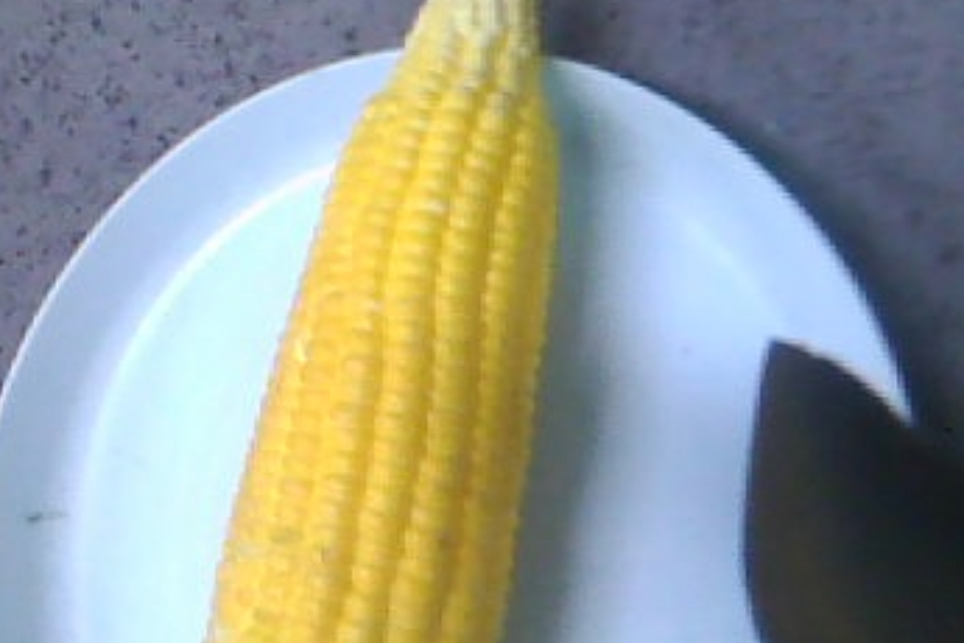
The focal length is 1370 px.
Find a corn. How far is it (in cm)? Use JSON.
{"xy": [364, 571], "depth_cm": 21.6}
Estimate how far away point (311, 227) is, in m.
0.289
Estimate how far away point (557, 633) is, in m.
0.243
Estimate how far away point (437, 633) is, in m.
0.214
